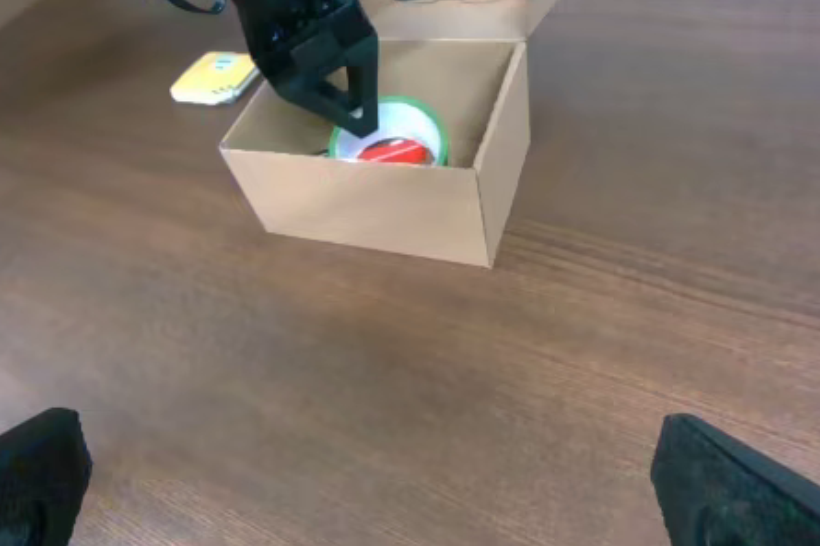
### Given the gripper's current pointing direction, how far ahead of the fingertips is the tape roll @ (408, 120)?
Around 0.378 m to go.

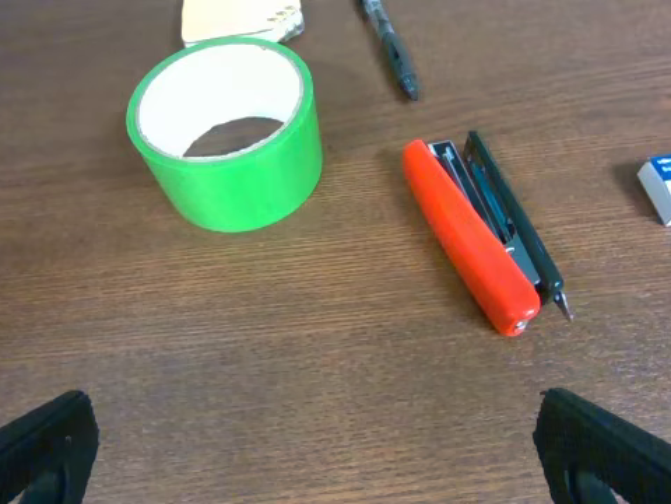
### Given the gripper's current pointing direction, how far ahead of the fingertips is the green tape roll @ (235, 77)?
Around 0.193 m to go.

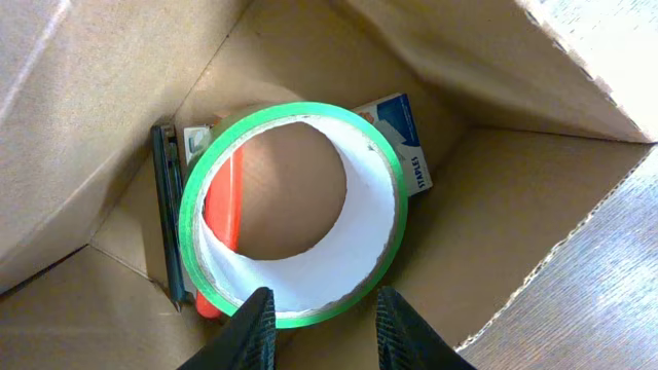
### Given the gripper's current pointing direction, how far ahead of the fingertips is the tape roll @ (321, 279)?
Around 0.053 m to go.

